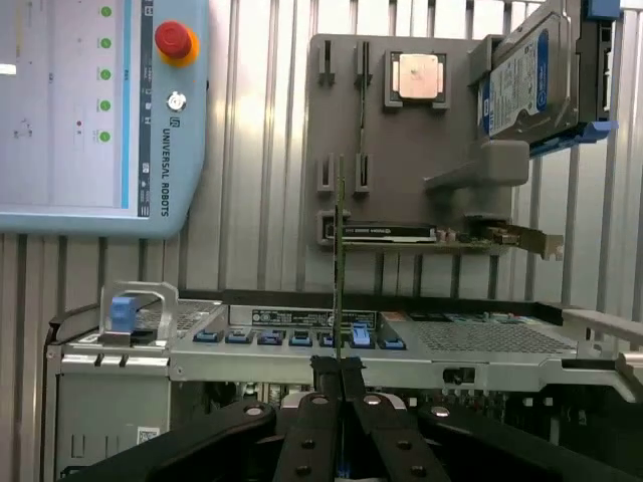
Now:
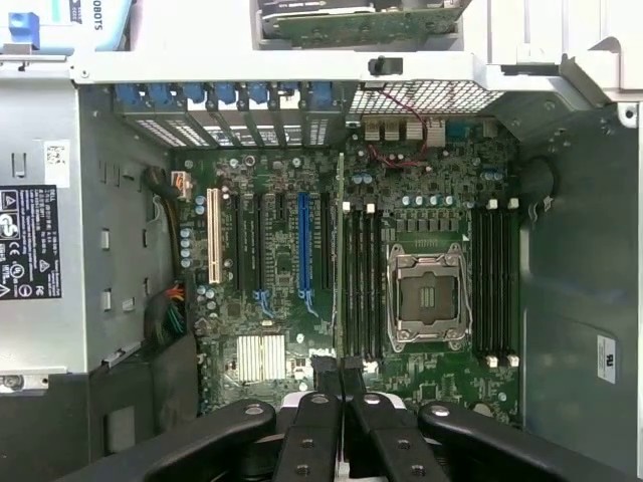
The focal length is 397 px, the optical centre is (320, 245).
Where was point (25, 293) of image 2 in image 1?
out of view
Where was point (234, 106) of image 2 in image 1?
hidden
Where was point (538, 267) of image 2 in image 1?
hidden
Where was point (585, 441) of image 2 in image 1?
out of view
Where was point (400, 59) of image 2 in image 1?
[473, 370]
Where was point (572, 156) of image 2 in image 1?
[613, 396]
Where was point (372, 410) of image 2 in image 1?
on the gripper
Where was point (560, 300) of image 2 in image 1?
out of view
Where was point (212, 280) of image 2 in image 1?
hidden
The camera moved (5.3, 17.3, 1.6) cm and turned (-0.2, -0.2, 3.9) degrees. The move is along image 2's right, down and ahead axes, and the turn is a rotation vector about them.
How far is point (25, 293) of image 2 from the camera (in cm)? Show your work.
Same point in image 1: out of view, so can't triangulate
Estimated depth ~ 22.1 cm
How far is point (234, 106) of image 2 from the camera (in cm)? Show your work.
Same point in image 1: hidden, so can't triangulate
Estimated depth ~ 25.9 cm
